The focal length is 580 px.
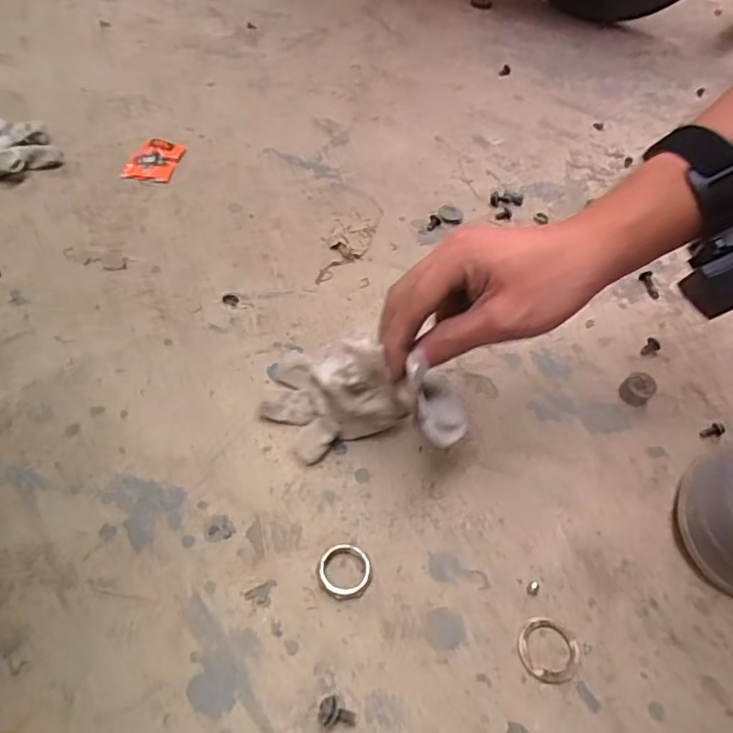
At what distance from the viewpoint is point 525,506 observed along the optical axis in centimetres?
38.9

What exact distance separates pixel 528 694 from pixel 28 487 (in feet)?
1.064

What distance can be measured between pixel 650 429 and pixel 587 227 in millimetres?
194

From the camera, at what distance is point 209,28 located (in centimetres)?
83.7

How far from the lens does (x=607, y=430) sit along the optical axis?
43.4 cm

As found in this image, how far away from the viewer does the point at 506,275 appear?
0.314 metres

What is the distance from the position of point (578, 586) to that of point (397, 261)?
0.310 meters

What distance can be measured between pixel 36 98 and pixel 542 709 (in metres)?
0.777

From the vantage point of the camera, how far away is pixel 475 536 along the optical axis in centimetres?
37.3

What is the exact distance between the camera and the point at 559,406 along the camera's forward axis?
1.461ft

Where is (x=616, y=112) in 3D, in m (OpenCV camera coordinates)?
(0.327, -0.331, 0.760)

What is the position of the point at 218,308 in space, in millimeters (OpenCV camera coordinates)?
(-122, -48, 480)

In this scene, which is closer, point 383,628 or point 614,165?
point 383,628

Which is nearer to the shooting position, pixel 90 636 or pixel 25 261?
pixel 90 636

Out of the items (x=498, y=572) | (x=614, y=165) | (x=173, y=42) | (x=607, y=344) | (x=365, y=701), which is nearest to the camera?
(x=365, y=701)

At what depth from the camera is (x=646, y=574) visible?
1.200ft

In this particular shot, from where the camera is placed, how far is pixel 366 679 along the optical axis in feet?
1.042

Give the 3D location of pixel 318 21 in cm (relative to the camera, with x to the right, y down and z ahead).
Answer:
(-7.2, -51.5, 86.9)

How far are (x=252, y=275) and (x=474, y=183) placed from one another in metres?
0.277

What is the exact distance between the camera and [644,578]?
0.364 meters

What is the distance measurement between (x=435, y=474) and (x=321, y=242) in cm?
25.4

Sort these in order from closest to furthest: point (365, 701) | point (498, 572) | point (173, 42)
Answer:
point (365, 701) < point (498, 572) < point (173, 42)

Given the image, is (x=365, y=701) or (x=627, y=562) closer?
(x=365, y=701)
